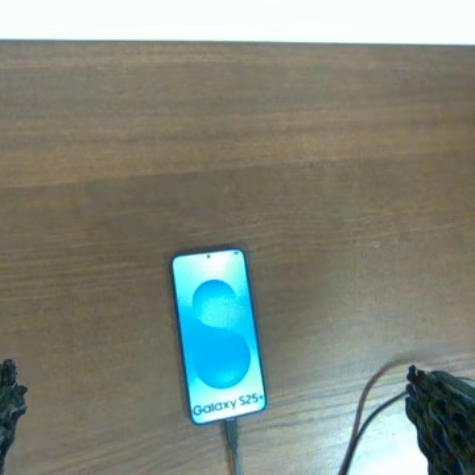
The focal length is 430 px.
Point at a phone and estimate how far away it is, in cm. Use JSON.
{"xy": [215, 317], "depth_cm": 41.2}
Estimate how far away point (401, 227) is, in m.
0.499
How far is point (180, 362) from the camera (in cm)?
40.5
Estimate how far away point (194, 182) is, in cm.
44.0
